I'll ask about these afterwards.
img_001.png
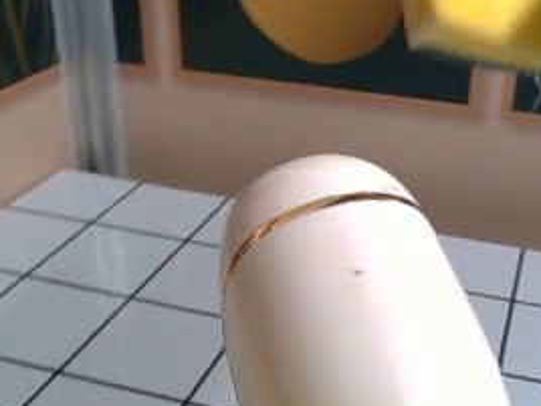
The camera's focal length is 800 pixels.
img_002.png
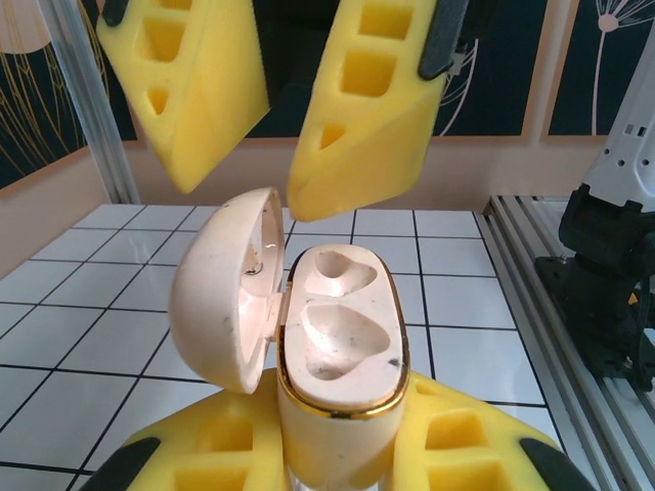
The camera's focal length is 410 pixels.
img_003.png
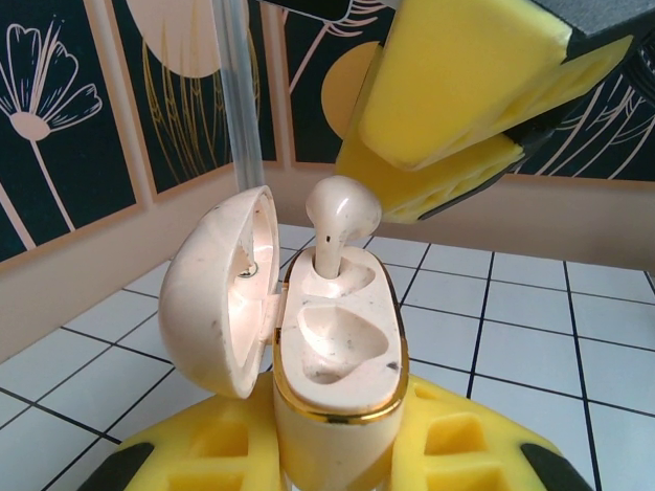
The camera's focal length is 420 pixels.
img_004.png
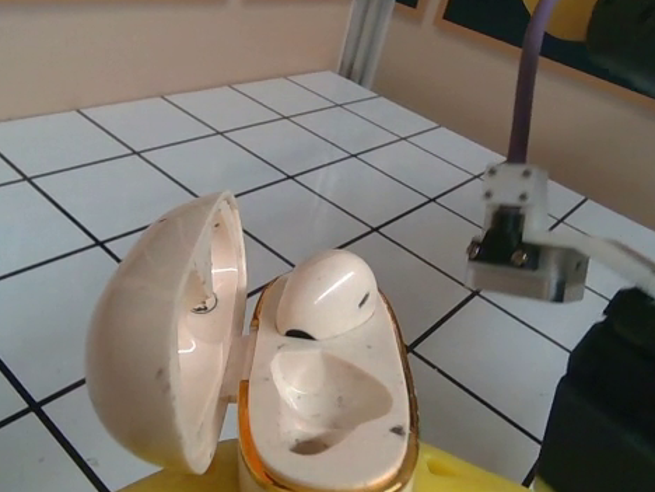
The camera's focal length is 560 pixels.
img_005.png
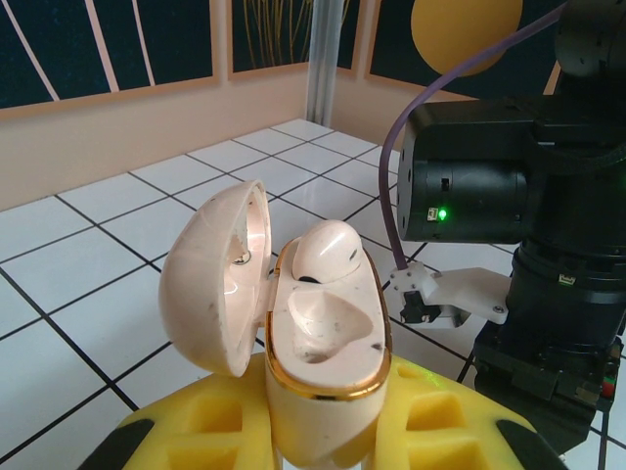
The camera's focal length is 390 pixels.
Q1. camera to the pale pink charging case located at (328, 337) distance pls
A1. 7.2cm

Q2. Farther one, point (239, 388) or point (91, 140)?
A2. point (91, 140)

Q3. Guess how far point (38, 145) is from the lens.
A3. 44.9cm

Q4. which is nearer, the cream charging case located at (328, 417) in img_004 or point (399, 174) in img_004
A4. the cream charging case located at (328, 417) in img_004

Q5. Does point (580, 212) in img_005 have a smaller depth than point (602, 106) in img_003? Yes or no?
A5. yes

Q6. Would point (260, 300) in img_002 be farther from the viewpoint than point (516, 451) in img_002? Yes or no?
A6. yes

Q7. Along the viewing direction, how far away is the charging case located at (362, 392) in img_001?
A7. 6.2cm

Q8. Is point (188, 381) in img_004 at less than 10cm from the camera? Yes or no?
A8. yes

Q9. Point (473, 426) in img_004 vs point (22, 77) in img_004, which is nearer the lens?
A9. point (473, 426) in img_004

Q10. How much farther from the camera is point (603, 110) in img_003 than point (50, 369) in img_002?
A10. 15.3cm

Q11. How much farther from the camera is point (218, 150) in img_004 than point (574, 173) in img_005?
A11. 36.8cm

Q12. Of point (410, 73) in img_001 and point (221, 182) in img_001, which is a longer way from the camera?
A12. point (221, 182) in img_001

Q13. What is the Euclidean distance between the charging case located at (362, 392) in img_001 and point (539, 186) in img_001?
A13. 75.1cm

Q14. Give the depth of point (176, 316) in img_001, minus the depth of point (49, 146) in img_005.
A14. 19.0cm

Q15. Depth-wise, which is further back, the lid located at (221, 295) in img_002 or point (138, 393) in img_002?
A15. point (138, 393) in img_002

